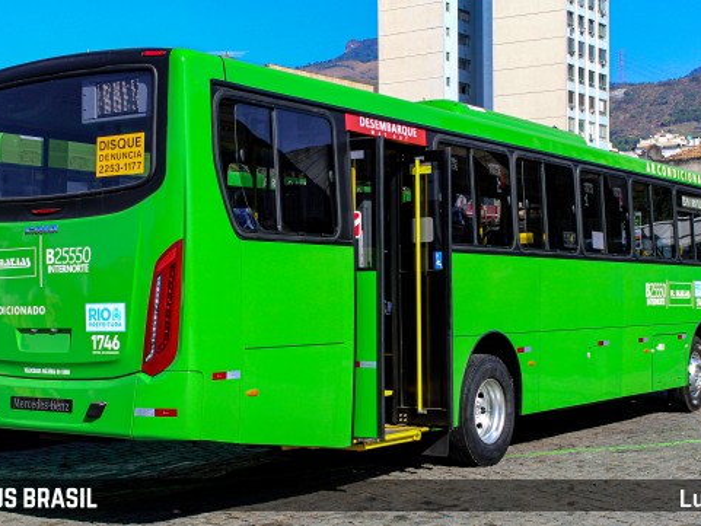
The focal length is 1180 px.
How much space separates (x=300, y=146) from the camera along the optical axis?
892 centimetres

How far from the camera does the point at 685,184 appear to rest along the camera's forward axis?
16156mm

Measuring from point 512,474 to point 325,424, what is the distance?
2421mm

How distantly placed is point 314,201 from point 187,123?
143cm

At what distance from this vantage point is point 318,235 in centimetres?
900

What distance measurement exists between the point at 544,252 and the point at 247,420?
16.1ft

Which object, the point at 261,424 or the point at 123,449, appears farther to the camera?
the point at 123,449

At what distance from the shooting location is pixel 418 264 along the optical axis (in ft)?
33.5

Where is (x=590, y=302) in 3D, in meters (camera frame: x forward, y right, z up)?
(13.10, 2.66, -0.44)

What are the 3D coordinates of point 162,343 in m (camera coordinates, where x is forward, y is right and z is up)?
(7.84, -1.25, -0.53)

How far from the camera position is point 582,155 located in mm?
13221

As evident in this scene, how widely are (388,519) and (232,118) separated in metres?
3.07

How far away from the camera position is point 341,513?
8711mm

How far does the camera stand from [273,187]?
8582 mm

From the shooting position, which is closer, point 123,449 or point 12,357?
point 12,357

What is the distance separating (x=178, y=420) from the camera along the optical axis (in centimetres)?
773

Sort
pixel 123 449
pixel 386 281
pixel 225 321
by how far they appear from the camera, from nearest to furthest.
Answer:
pixel 225 321 → pixel 386 281 → pixel 123 449

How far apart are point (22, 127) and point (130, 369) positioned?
2.17m

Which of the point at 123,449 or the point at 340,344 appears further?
the point at 123,449

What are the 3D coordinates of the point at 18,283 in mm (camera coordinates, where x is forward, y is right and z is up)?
(8578, -2416, -148)

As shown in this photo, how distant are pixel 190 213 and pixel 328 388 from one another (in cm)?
196

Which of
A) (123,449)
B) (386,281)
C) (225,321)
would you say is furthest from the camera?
(123,449)

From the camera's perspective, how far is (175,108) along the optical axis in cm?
795
